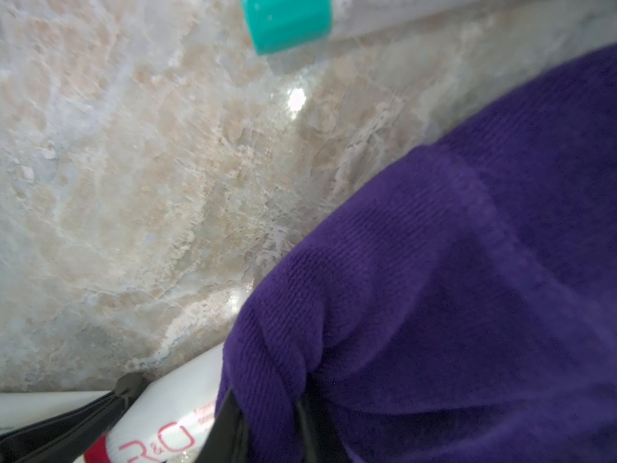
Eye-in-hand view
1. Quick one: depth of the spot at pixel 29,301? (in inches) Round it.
Approx. 5 inches.
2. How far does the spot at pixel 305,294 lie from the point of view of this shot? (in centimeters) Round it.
Approx. 8 centimeters.
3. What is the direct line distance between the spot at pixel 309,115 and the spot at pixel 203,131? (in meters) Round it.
Approx. 0.04 meters.
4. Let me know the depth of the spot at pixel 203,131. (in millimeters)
Approx. 93 millimeters.
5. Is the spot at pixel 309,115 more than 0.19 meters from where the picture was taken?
No.
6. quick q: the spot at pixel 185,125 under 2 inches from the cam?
No.
